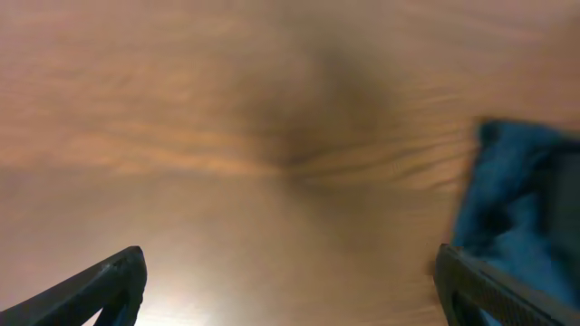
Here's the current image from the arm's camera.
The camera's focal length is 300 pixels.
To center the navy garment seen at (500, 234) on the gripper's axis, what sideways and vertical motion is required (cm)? It's 20.4 centimeters right and 10.9 centimeters down in the gripper's frame.
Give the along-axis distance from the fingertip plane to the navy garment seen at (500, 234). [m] Close to 0.156 meters.
